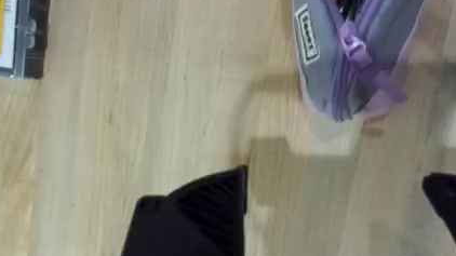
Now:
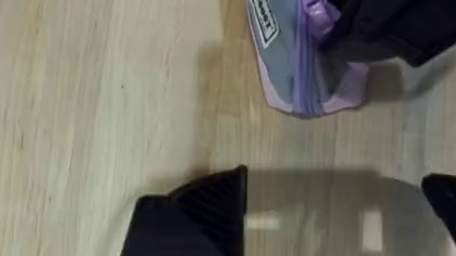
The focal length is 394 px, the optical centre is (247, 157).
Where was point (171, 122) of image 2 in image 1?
[222, 112]
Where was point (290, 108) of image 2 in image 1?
[322, 115]
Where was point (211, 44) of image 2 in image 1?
[259, 44]
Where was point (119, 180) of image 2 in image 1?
[181, 156]
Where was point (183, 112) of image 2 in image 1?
[232, 104]
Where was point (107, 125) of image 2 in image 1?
[173, 110]
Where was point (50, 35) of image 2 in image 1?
[128, 28]
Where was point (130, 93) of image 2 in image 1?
[190, 84]
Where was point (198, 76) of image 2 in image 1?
[246, 72]
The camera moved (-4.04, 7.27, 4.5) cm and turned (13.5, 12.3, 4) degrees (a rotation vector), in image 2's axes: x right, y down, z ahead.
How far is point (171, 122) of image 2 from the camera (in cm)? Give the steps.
Same point in image 1: (222, 112)
Lens distortion: small
Corrected for the turn = (222, 112) rotated by (-13.5, -12.3, -4) degrees = (134, 211)
Shift in y = 211 - 122 = 89 px
Pixels from centre = 211 - 157 = 54 px
Depth = (focal length * move down - pixels from centre * move ahead) / shift = (394 * 7.27 - 54 * 4.5) / 89 = (2864.38 - 243) / 89 = 2621.38 / 89 = 29.5 cm
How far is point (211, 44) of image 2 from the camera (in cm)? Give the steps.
Same point in image 1: (259, 44)
Lens distortion: small
Corrected for the turn = (259, 44) rotated by (-13.5, -12.3, -4) degrees = (170, 141)
Shift in y = 141 - 44 = 97 px
Pixels from centre = 141 - 157 = -16 px
Depth = (focal length * move down - pixels from centre * move ahead) / shift = (394 * 7.27 - (-16) * 4.5) / 97 = (2864.38 - (-72)) / 97 = 2936.38 / 97 = 30.3 cm
